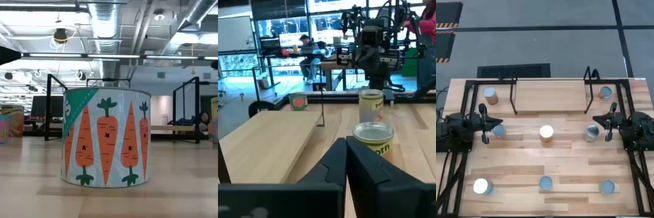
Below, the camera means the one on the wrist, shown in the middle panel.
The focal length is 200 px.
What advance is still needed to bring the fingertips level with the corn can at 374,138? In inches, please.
7.0 in.
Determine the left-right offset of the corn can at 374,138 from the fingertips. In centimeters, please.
Right: 6.5 cm.
